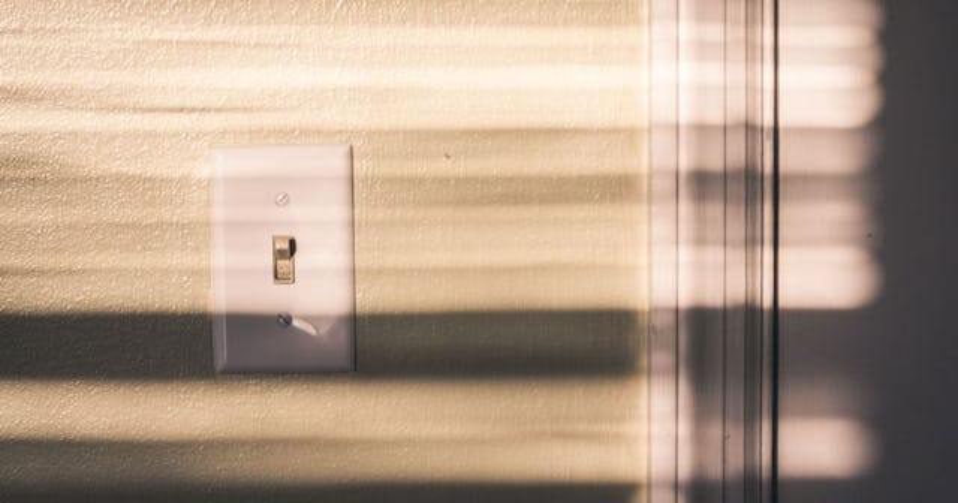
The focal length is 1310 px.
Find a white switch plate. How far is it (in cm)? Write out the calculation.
Pixel: (249, 259)
Edges: (282, 148), (285, 370)
Size in pixels = √((285 − 282)² + (370 − 148)²) = 222 px
True size ≈ 11.2 cm
Distance from the camera = focal length × true size ÷ size in pixels = 1310 × 11.2 ÷ 222 = 66.1 cm
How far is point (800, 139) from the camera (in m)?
0.628
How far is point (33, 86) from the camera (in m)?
0.658
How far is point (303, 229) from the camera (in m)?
0.662
